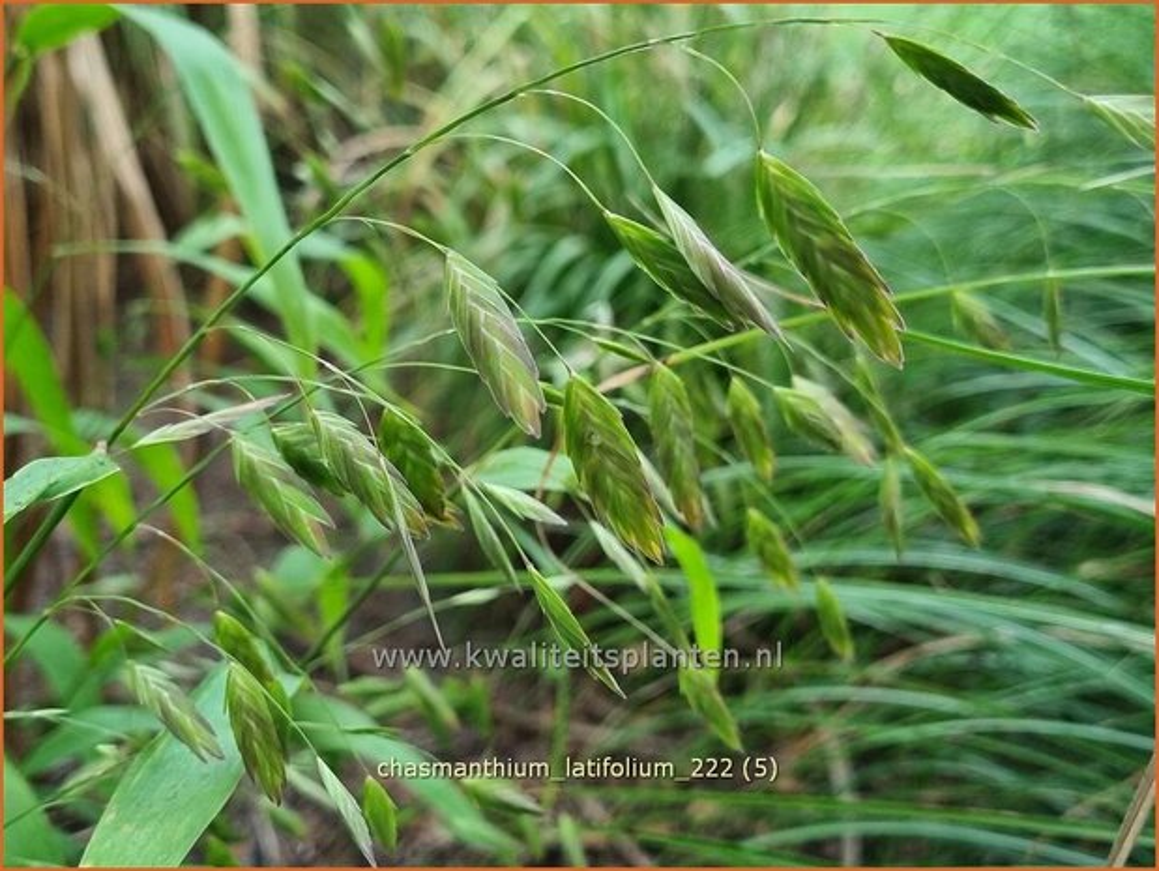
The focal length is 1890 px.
<question>What does the oat-like seed pod at (495, 341) measure lengthwise?</question>
<answer>2.5 cm.</answer>
<question>What does the drooping seed head at (828, 257) measure lengthwise?</question>
<answer>3.1 cm.</answer>
<question>In three-dimensional space, how far apart are the broad green leaf at (384, 750) and the drooping seed head at (828, 257)?</question>
<answer>14.1 cm.</answer>
<question>Find which of the oat-like seed pod at (495, 341) and the broad green leaf at (384, 750) lies farther from the camera.</question>
<answer>The broad green leaf.</answer>
